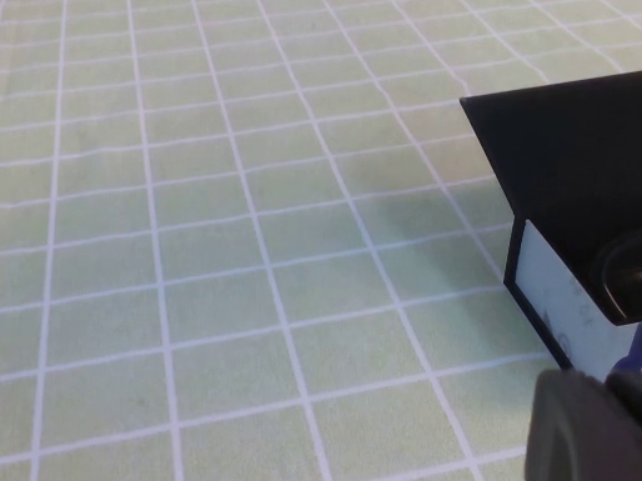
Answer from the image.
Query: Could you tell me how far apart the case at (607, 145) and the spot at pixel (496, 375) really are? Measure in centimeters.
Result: 9.8 cm.
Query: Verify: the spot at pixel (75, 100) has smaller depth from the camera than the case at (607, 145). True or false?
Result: False.
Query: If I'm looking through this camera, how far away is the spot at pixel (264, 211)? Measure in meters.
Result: 0.368 m.
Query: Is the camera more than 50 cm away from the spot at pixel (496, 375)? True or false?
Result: False.
